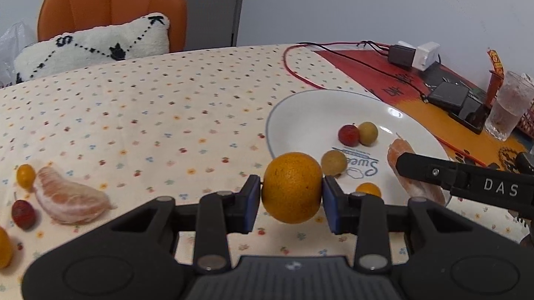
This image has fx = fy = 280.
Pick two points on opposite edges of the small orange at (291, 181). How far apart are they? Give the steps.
Real size ≈ 3.8 cm
Endpoints: (289, 223), (293, 152)
Apparent size = √((293 - 289)² + (223 - 152)²) = 71 px
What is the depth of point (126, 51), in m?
0.641
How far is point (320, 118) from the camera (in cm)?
32.9
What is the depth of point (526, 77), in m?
0.462
